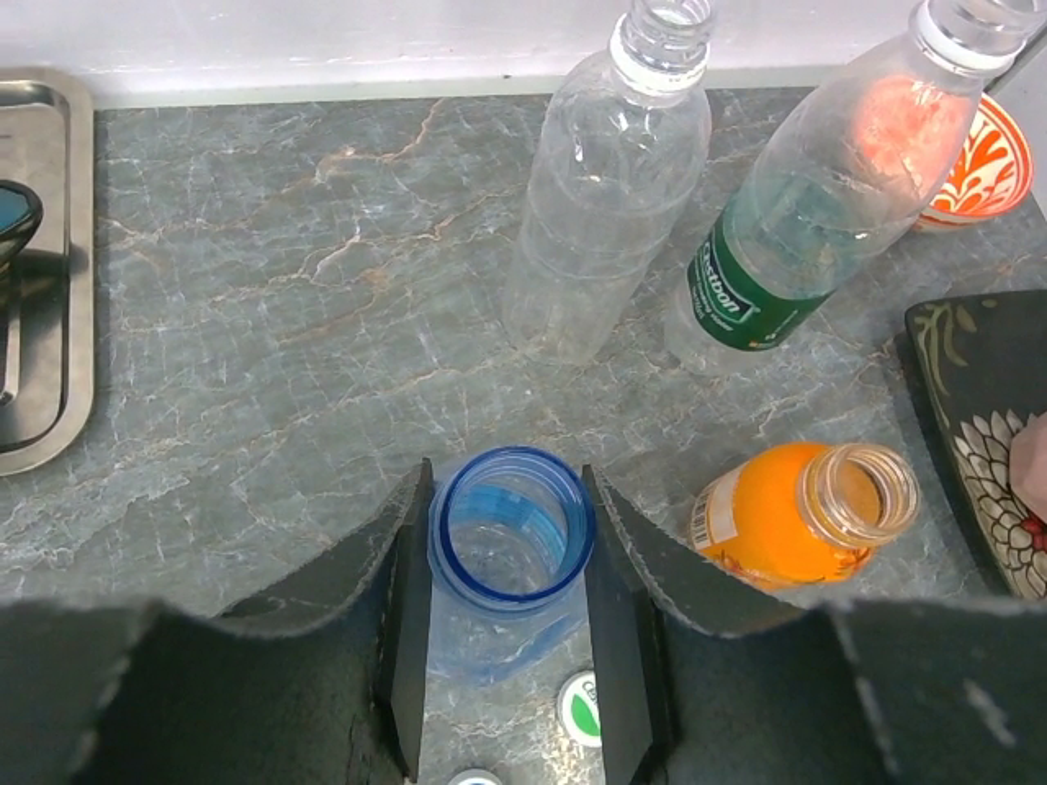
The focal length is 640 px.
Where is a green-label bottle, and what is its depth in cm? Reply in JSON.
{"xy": [786, 229], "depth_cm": 25.0}
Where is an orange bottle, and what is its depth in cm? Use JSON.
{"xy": [786, 520], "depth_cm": 26.3}
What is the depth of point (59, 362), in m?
0.34
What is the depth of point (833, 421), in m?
0.38
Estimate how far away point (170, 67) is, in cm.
41.0
